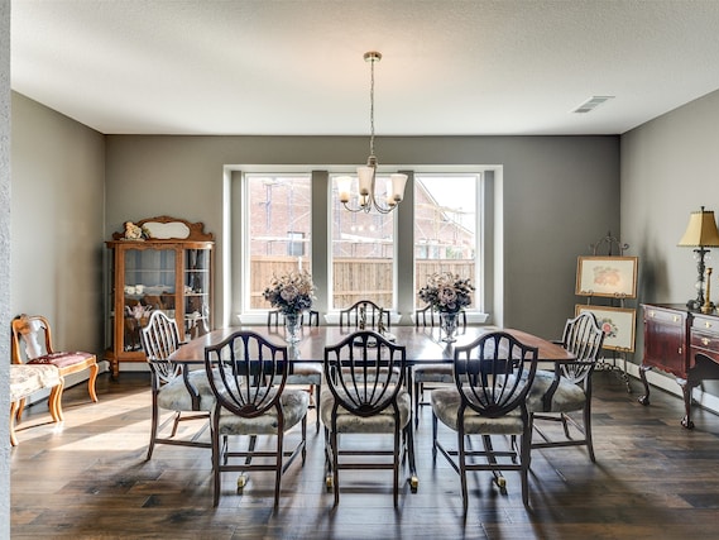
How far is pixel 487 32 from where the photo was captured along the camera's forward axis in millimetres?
2962

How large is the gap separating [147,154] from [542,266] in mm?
4669

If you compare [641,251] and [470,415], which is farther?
[641,251]

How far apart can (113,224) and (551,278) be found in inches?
198

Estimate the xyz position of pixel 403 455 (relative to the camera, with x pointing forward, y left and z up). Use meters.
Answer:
(3.01, -0.28, -1.16)

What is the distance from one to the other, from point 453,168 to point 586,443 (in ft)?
11.6

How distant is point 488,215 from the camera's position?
5.81m

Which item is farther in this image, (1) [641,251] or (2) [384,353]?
(1) [641,251]

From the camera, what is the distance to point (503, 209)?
553cm

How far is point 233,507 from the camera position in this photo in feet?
8.36

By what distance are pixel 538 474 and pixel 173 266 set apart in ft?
13.1

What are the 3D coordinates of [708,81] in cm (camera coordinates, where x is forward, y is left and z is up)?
(380, -274, 148)

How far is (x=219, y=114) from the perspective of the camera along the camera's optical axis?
15.4ft

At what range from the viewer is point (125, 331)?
5118mm

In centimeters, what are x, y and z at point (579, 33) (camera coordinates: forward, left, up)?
(299, -136, 146)

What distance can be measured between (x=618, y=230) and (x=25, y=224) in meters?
6.01

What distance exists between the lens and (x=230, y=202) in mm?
5768

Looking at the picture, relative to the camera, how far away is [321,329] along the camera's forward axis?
409 centimetres

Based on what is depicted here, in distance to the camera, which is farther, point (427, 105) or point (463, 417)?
point (427, 105)

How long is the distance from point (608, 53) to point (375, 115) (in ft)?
6.89

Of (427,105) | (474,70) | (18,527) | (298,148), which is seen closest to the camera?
(18,527)

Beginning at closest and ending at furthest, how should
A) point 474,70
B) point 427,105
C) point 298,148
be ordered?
point 474,70 → point 427,105 → point 298,148

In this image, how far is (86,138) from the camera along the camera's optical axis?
16.8 ft
